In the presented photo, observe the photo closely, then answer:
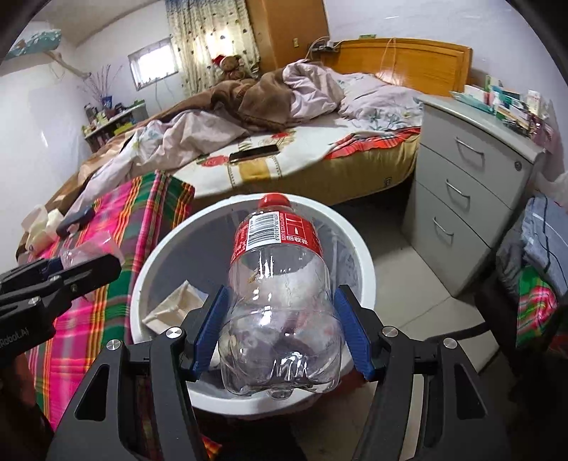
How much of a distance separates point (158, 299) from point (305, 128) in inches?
30.34

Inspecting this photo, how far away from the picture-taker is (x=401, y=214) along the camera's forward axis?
2.940 feet

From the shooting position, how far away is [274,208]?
0.140 metres

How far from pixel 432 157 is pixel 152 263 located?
73.1cm

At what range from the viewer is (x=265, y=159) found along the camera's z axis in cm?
60.9

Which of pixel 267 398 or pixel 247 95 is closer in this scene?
pixel 267 398

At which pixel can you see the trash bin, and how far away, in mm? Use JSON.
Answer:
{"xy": [362, 255], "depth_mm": 181}

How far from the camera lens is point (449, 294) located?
58.7 cm

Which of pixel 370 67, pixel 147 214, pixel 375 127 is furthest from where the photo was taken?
pixel 370 67

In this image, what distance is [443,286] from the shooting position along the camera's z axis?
2.023ft

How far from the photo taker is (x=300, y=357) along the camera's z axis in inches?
2.97

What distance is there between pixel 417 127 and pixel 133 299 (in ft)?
2.912

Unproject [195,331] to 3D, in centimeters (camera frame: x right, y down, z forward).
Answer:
(-3.3, 3.8, 7.5)

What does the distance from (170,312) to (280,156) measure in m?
0.527

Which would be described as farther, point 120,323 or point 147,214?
point 147,214

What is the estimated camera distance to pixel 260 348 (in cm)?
7.6

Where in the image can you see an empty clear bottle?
(280, 294)

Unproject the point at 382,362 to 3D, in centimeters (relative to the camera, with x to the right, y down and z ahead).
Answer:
(3.6, 4.4, 6.0)

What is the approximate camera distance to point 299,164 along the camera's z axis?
0.578 m
